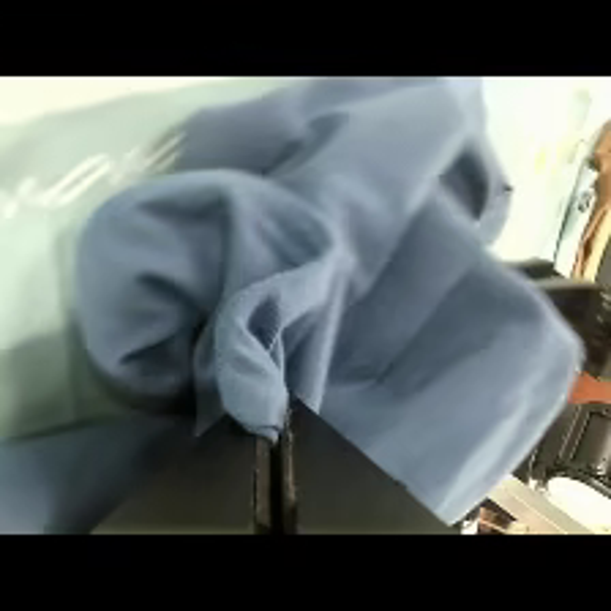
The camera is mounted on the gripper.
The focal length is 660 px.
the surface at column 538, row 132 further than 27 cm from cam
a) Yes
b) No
a
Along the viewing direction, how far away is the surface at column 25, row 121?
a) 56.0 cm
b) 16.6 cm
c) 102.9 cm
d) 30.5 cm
b
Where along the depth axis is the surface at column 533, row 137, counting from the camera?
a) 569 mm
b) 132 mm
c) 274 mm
a
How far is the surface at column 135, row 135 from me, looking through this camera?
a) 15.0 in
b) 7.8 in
b
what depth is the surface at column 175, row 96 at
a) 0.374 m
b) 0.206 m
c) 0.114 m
b
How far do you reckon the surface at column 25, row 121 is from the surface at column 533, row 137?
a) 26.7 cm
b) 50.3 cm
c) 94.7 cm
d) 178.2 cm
b
